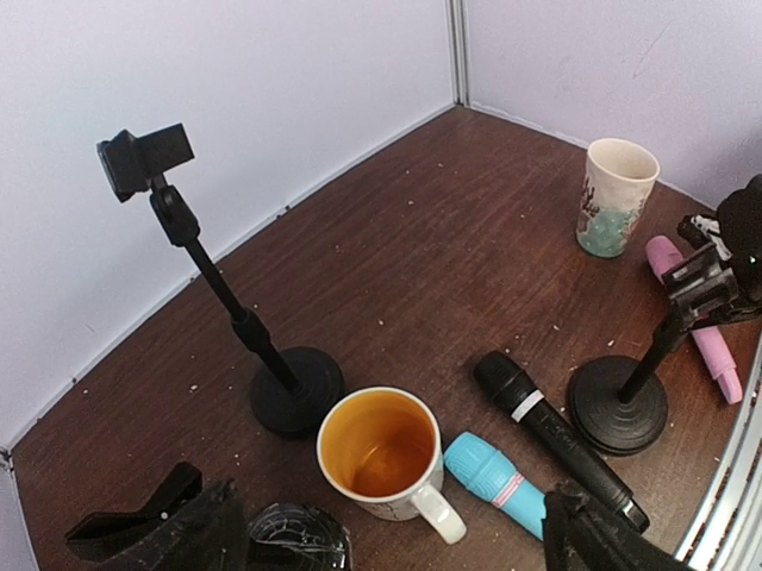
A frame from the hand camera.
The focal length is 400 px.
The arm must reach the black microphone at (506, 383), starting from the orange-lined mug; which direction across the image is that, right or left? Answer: right
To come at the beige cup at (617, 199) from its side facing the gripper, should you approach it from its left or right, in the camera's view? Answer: left
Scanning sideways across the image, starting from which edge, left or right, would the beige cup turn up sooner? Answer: right
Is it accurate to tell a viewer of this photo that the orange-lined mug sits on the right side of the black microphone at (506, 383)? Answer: no
